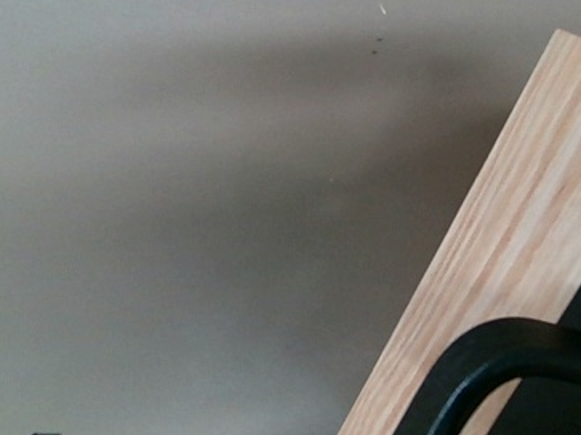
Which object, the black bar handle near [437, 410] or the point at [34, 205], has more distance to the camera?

the point at [34, 205]

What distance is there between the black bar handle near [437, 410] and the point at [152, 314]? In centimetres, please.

around 30 cm

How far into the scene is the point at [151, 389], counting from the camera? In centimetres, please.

around 44 cm

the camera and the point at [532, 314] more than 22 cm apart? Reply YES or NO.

NO

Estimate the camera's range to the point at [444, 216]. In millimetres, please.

around 400 mm

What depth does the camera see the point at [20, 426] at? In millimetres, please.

around 438 mm

